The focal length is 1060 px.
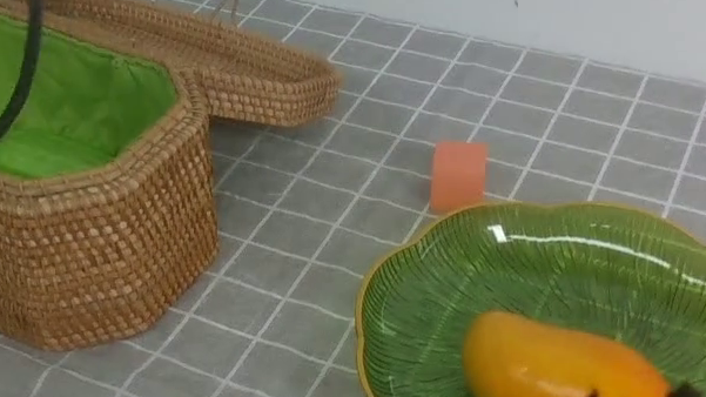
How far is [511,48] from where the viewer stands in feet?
3.02

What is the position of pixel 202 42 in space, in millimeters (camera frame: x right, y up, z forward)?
(-123, 128, 868)

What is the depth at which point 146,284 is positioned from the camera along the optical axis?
2.054 feet

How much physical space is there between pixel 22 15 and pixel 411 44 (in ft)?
1.14

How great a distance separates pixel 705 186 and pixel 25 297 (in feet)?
1.54

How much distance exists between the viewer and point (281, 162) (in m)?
0.79

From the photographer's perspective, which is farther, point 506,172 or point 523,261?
point 506,172

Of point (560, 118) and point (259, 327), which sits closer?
point (259, 327)

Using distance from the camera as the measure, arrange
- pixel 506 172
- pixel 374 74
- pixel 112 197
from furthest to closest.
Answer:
pixel 374 74 > pixel 506 172 > pixel 112 197

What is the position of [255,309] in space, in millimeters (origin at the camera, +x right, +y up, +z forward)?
(-61, -70, 667)

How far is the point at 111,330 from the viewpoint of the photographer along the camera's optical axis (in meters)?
0.63

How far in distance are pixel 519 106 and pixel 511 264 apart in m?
0.21

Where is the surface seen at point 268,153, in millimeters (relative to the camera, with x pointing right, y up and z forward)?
(-63, 34, 801)

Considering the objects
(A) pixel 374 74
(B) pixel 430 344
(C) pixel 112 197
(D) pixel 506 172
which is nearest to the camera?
(C) pixel 112 197

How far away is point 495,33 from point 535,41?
0.114 ft

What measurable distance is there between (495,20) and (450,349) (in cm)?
38.2

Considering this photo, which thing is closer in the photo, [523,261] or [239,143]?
[523,261]

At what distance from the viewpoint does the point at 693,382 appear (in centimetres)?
62.8

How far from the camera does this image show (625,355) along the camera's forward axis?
0.56 meters

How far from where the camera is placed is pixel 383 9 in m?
0.97

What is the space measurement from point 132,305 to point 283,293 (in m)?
0.10

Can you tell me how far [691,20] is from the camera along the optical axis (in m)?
0.86

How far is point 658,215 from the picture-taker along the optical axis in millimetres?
684
